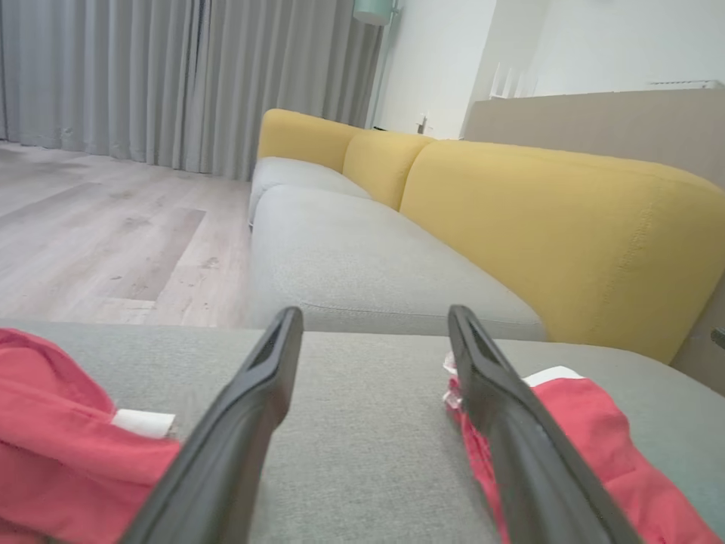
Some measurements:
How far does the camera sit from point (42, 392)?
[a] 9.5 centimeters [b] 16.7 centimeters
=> b
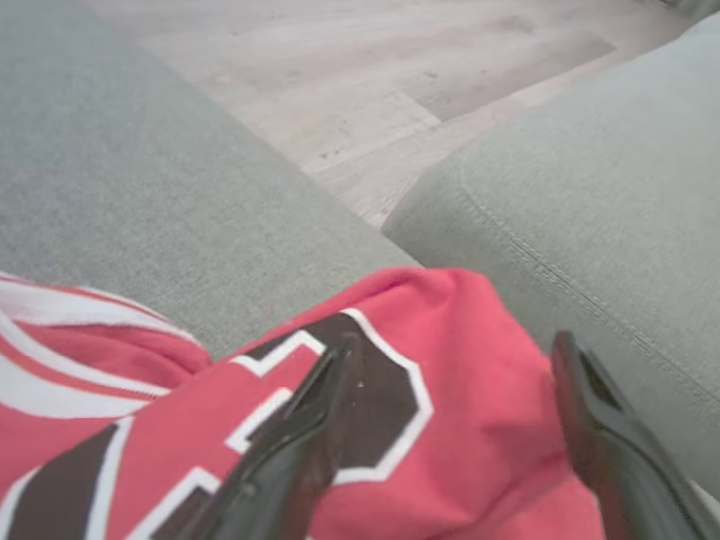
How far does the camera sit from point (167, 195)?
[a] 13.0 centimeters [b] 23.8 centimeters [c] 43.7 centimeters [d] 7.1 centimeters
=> b
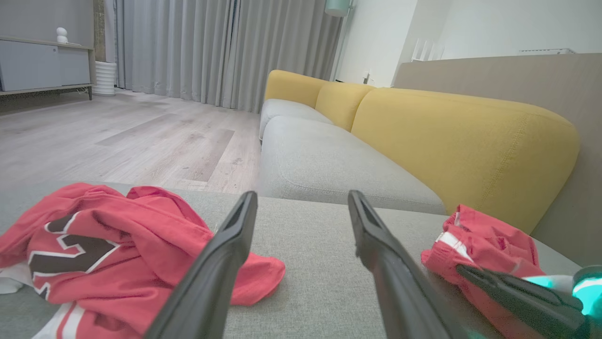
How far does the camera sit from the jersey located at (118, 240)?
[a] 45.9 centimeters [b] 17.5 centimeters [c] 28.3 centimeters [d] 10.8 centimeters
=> b
